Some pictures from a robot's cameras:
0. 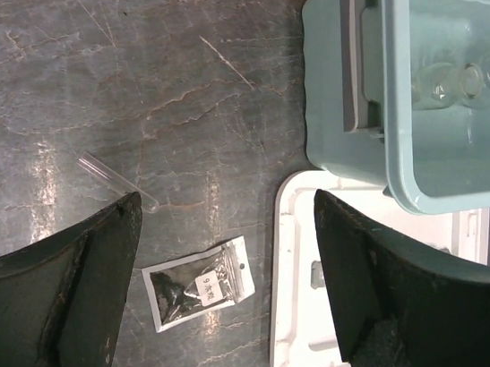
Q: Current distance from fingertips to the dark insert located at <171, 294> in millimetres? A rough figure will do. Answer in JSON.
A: {"answer_mm": 197}
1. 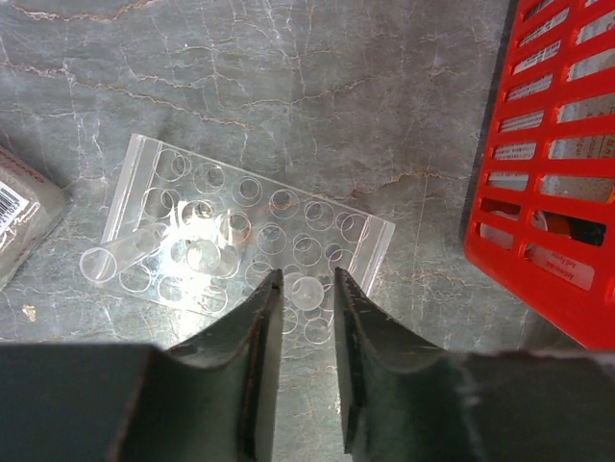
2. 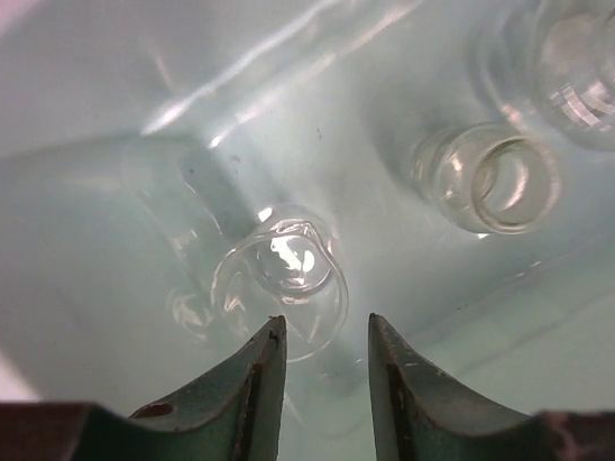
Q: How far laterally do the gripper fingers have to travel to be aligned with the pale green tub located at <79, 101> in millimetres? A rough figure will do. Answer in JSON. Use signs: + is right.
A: {"right_mm": -75}
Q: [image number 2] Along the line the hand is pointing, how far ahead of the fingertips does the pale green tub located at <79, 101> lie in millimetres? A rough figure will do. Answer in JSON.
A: {"answer_mm": 43}
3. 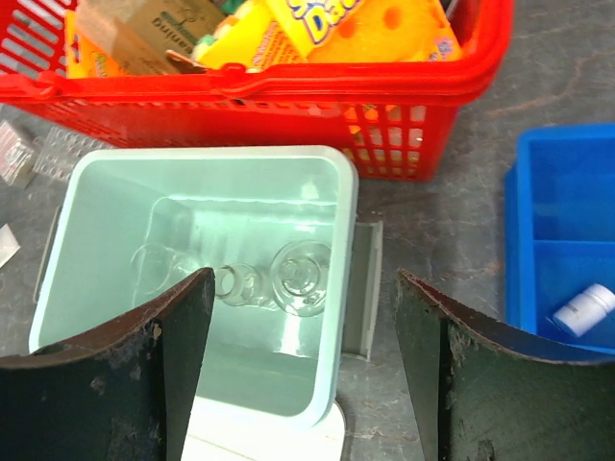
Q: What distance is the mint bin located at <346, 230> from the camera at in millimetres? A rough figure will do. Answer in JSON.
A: {"answer_mm": 275}
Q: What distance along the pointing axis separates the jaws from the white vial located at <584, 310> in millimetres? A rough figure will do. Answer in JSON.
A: {"answer_mm": 65}
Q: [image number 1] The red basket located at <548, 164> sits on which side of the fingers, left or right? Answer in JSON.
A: {"answer": "right"}
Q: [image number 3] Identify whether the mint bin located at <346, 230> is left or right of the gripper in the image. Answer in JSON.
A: {"answer": "right"}
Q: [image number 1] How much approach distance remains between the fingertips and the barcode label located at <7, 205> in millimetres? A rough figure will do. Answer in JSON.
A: {"answer_mm": 40}
